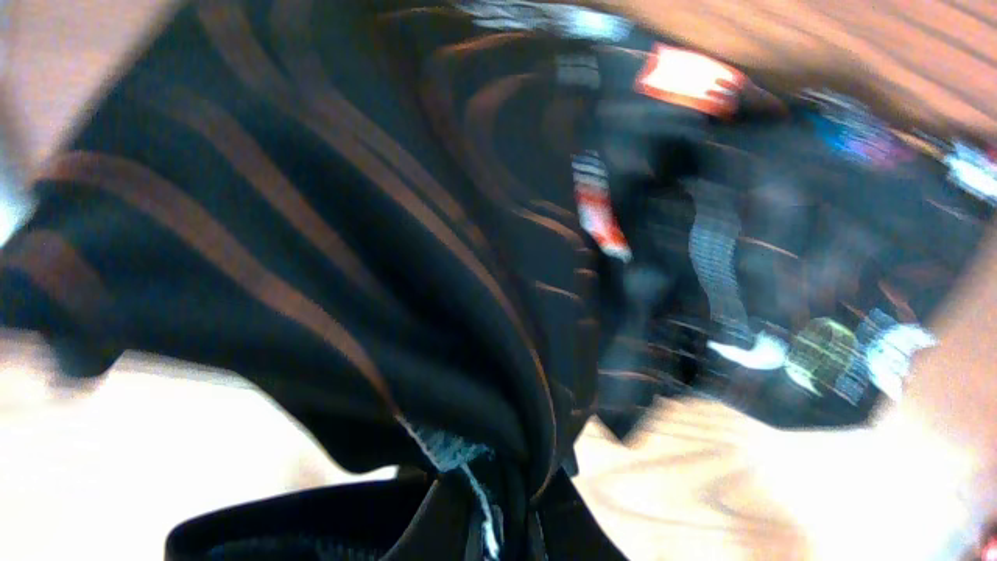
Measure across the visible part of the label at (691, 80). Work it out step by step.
Real size ≈ 2.1 cm
Endpoints: (684, 104), (700, 54)
Apparent size = sqrt((700 - 684)^2 + (104 - 54)^2) = 52 px
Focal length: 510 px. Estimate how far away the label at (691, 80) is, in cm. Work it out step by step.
Depth = focal length * real size / apparent size = 510 * 2.1 / 52 = 20.6 cm
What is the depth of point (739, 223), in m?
0.220
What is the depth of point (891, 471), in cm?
38.8
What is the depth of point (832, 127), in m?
0.214
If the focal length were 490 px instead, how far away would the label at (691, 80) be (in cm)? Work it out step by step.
Depth = focal length * real size / apparent size = 490 * 2.1 / 52 = 19.8 cm
